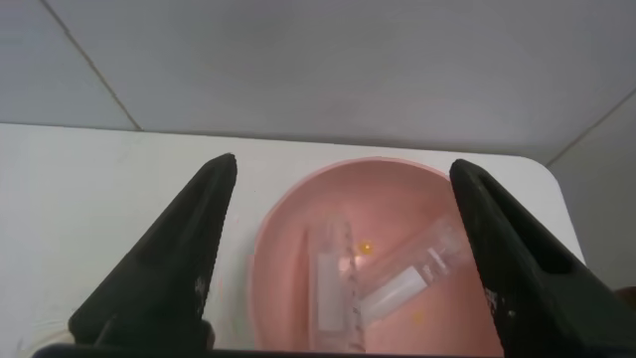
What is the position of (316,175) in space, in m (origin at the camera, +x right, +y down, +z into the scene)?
(0.001, -0.004, 0.197)

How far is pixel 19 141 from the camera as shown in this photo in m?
0.296

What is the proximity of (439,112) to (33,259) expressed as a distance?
0.336 metres

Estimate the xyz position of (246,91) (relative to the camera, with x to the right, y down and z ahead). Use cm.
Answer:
(-5.4, -7.1, 25.3)

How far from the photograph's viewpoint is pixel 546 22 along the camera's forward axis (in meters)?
0.190

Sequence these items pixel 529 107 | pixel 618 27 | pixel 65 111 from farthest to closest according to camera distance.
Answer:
pixel 65 111
pixel 529 107
pixel 618 27

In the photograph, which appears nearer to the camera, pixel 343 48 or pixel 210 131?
pixel 343 48

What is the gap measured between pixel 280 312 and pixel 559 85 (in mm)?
249

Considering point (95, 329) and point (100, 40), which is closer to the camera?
point (95, 329)

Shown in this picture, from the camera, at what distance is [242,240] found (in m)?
0.253

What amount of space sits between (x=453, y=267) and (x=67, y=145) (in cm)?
34.3

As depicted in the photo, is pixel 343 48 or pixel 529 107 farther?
pixel 529 107

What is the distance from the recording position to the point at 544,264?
7.7cm

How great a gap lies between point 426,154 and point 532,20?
0.428ft

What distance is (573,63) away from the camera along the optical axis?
0.704 ft

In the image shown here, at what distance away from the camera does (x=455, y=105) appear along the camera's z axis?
25.3 centimetres

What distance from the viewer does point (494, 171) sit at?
0.948ft

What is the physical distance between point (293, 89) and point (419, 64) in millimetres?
93

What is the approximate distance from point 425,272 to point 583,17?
18.2cm

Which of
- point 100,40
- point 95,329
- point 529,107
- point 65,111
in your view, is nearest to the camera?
point 95,329

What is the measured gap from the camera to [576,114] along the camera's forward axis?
0.838ft

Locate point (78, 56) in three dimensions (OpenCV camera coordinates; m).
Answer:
(-0.173, -0.092, 0.232)

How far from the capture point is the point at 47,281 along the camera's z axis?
0.234 metres
